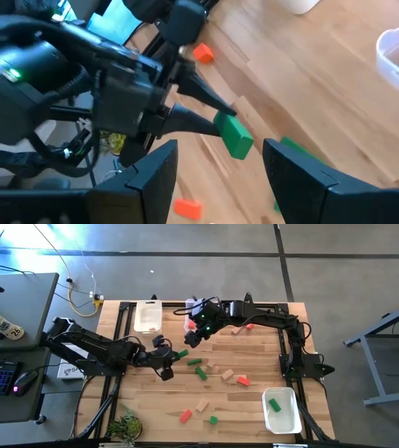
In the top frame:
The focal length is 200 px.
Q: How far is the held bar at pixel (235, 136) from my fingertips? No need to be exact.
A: roughly 70 mm
